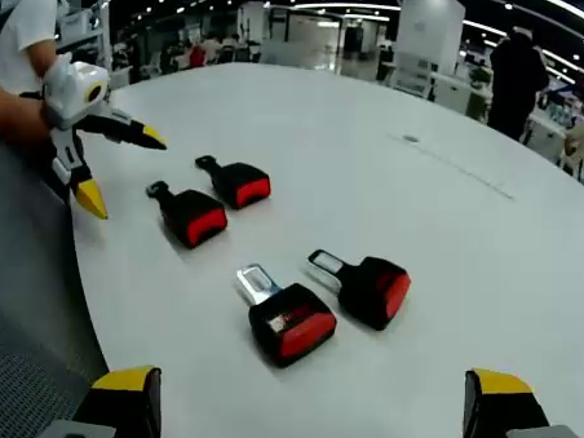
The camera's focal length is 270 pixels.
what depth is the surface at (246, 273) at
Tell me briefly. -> The distance from the camera to the surface at (246, 273) is 234 millimeters.
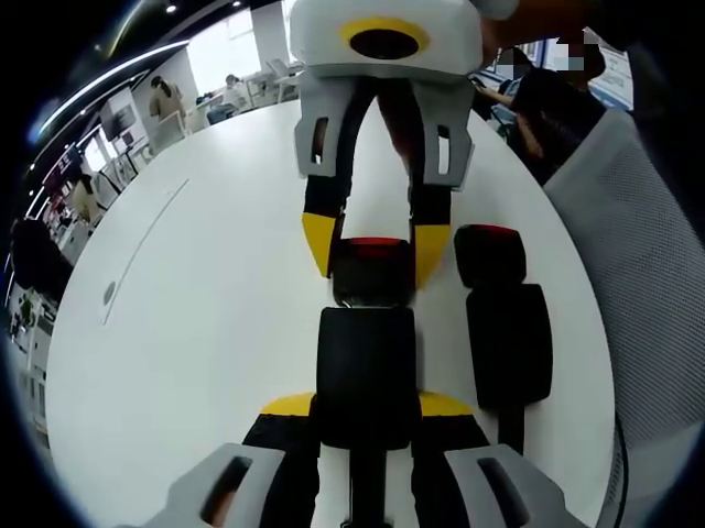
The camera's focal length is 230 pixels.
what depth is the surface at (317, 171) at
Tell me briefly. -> The distance from the camera to the surface at (317, 171) is 125 millimeters.
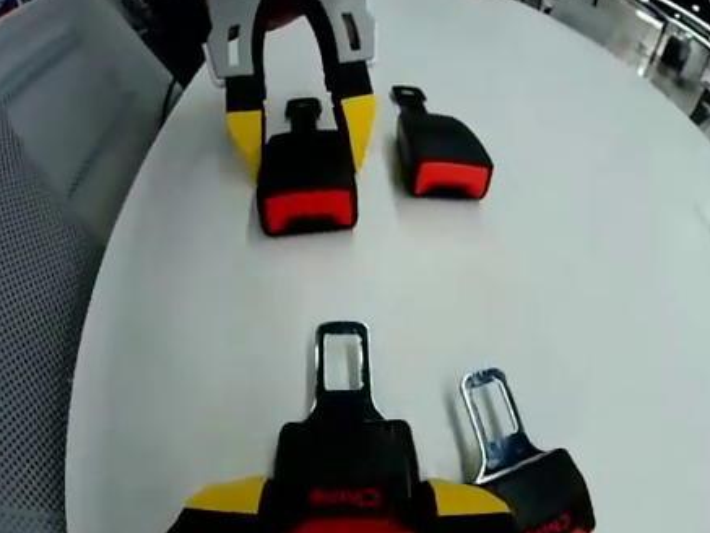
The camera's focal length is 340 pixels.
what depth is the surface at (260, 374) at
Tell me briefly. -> The distance from the camera to the surface at (260, 374) is 143 millimeters.
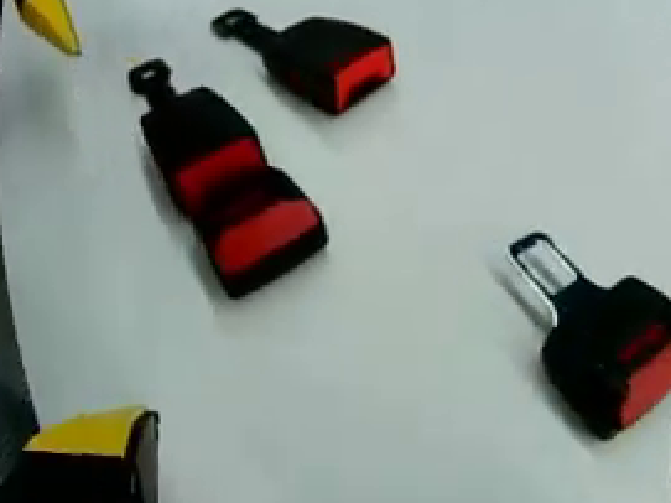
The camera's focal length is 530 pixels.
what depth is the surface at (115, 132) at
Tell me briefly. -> The distance from the camera to the surface at (115, 132) is 304 millimeters.
